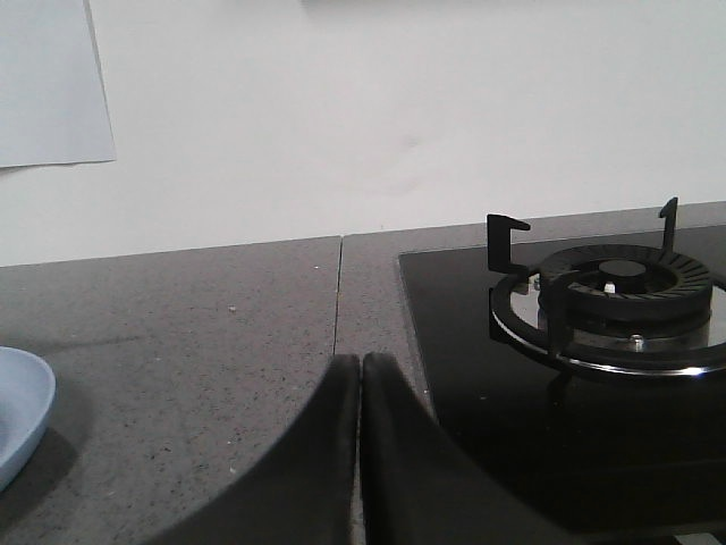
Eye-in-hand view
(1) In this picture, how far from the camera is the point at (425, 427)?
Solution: roughly 0.086 m
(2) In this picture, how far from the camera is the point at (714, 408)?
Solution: roughly 0.299 m
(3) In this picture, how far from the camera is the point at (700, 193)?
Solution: roughly 0.660 m
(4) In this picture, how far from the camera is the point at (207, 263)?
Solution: roughly 0.614 m
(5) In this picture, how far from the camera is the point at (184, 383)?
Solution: roughly 0.384 m
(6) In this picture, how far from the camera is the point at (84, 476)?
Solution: roughly 0.300 m
